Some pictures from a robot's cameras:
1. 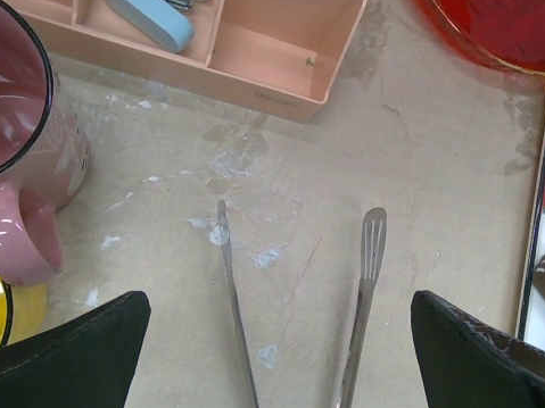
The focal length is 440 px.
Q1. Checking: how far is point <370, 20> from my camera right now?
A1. about 37.8 cm

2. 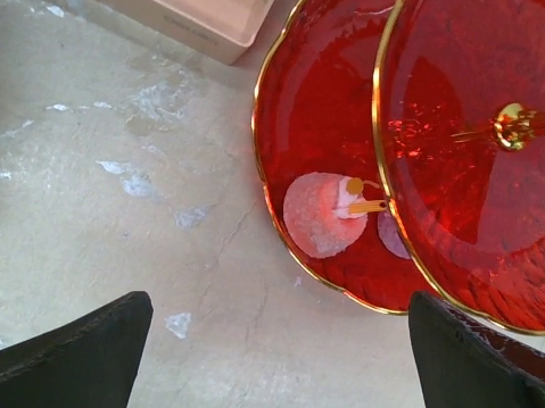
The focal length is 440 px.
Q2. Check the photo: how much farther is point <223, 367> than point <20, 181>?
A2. about 4.0 cm

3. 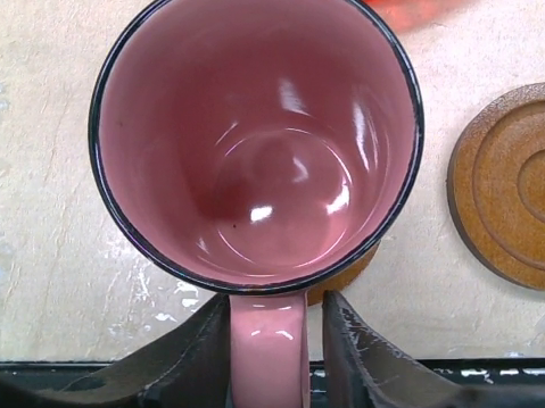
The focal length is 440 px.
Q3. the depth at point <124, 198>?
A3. about 11.7 cm

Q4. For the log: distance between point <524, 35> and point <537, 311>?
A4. about 15.4 cm

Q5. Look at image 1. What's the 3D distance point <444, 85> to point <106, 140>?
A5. about 28.3 cm

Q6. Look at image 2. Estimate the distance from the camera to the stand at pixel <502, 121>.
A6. about 20.8 cm

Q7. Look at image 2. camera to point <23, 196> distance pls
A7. about 25.7 cm

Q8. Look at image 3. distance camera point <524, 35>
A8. about 24.4 cm

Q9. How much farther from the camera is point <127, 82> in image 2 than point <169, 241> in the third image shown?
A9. 14.6 cm

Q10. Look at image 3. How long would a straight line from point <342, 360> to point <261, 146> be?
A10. about 9.5 cm

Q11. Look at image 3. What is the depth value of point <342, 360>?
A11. about 8.8 cm

